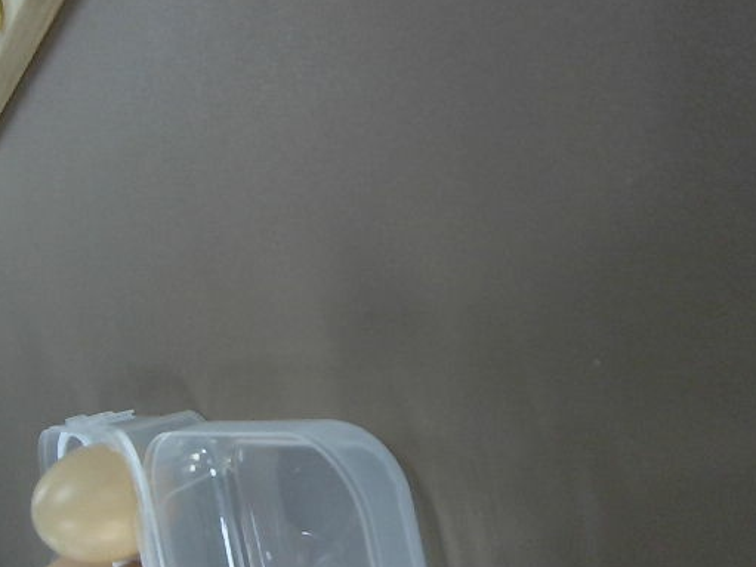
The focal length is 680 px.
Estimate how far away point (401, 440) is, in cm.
18.4
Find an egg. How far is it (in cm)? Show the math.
Location: (83, 498)
Endpoints: (84, 447), (84, 560)
Size in the image = 560 - 447 = 113 px
True size ≈ 3.8 cm
Distance from the camera = focal length × true size / size in the image = 680 × 3.8 / 113 = 22.9 cm
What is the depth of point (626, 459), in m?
0.136
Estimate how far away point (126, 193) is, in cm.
29.0
